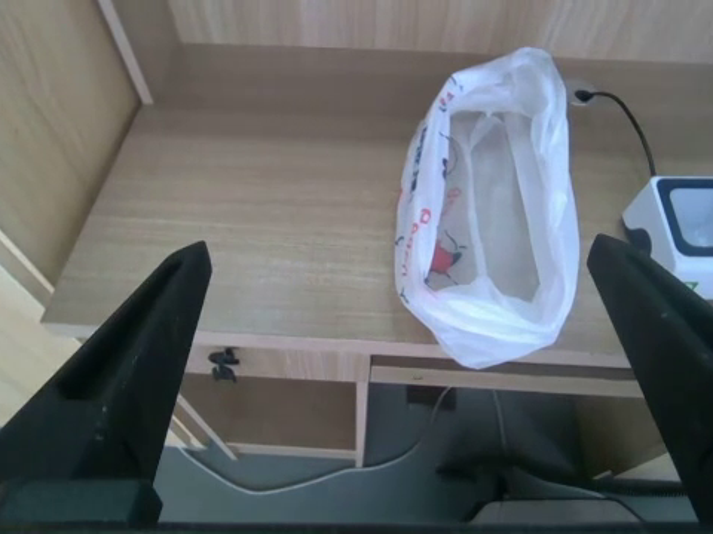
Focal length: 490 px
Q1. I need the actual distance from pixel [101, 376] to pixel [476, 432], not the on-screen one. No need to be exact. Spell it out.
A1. one hundred fourteen centimetres

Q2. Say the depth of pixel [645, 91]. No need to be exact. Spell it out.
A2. sixty-nine centimetres

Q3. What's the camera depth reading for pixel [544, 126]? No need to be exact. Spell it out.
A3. fifty-two centimetres

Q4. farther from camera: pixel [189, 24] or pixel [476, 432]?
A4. pixel [476, 432]

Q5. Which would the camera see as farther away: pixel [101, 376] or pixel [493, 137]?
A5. pixel [493, 137]

